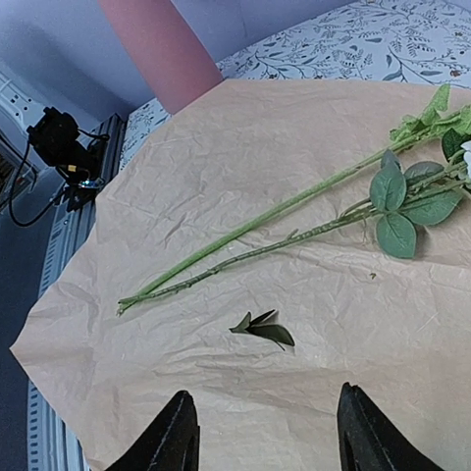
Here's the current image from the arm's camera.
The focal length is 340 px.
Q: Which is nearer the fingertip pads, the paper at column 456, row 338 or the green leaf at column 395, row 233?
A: the paper
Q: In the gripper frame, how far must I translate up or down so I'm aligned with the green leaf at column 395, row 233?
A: down: 0.022 m
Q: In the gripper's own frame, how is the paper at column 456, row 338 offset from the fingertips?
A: right: 0.135 m, down: 0.065 m, forward: 0.087 m
